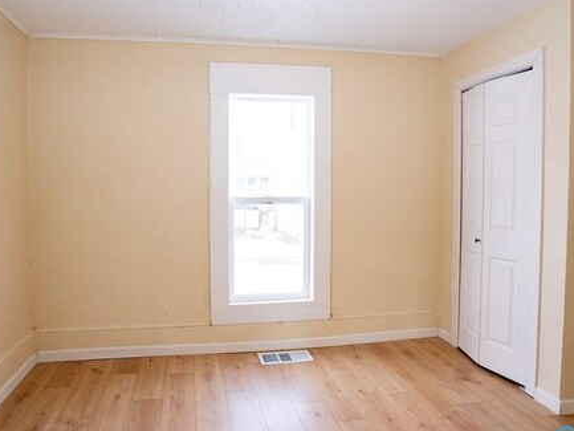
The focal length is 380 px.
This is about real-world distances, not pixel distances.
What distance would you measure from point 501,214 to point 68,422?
10.4 ft

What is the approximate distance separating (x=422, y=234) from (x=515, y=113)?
1.24 meters

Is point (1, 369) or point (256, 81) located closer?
point (1, 369)

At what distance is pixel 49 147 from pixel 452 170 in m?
3.31

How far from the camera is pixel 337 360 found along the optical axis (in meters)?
3.17

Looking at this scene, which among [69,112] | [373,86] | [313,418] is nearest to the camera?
[313,418]

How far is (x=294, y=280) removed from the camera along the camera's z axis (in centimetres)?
348

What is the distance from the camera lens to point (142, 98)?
296 centimetres

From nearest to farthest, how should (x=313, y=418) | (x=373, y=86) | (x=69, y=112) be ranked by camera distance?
(x=313, y=418), (x=69, y=112), (x=373, y=86)

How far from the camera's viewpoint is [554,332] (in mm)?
2556

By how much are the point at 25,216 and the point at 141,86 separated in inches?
52.7

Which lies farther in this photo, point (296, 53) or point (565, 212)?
point (296, 53)

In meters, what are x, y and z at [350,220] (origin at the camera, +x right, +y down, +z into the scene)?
(0.54, 0.04, 3.43)

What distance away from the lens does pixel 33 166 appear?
2826 millimetres

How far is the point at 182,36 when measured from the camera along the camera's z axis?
9.57ft

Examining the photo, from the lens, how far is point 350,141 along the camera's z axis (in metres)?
3.38

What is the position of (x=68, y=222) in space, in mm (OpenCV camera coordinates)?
(-1726, 50, 2900)

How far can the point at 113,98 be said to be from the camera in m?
2.91

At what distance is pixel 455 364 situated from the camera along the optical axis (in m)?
3.17

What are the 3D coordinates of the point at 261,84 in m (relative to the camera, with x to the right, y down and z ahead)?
(-0.22, -1.09, 3.14)

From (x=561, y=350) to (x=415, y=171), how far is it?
1676mm

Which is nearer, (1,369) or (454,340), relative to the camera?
(1,369)

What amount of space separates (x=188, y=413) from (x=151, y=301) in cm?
102
